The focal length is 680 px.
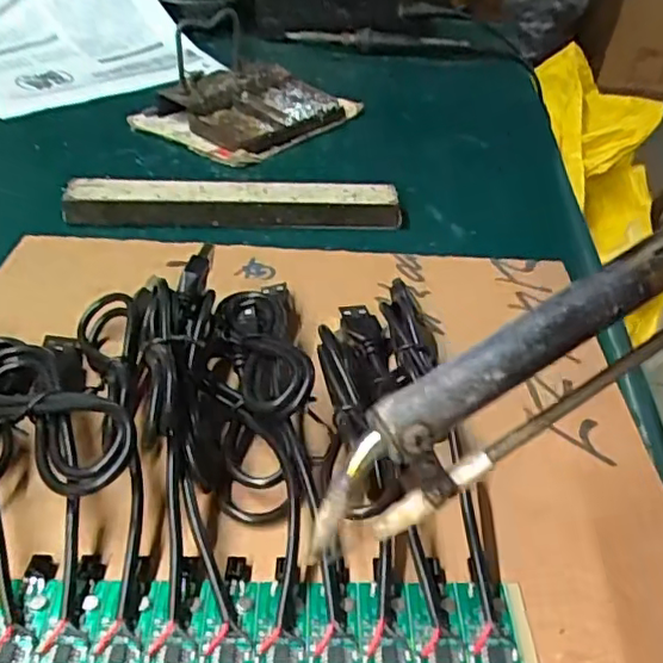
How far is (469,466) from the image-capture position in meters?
0.153

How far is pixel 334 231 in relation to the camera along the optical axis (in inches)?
16.29

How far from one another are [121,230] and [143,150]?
112 mm

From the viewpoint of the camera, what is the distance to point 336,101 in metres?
0.543

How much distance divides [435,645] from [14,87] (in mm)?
576

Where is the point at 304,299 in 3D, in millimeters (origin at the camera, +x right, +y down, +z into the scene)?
(-12, -14, 291)

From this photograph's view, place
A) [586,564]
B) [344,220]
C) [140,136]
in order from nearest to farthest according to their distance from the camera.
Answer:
1. [586,564]
2. [344,220]
3. [140,136]

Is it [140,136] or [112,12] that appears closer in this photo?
[140,136]

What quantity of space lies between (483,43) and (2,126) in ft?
1.532

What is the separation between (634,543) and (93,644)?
0.504 feet

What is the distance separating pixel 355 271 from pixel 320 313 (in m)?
0.039

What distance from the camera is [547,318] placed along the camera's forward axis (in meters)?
0.146

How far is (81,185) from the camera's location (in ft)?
1.327

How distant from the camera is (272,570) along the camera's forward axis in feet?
0.615

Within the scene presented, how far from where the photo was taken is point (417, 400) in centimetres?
14.3

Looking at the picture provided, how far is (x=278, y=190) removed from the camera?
1.341 feet

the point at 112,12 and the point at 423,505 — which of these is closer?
the point at 423,505

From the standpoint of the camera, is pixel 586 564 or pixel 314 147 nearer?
pixel 586 564

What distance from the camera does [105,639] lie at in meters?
0.170

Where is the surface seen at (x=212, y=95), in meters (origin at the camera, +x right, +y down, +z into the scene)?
(-0.093, -0.185, 0.530)

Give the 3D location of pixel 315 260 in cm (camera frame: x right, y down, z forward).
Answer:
(-0.8, -3.3, 31.8)

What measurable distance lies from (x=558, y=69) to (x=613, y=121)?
0.482ft

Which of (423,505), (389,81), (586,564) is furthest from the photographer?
(389,81)
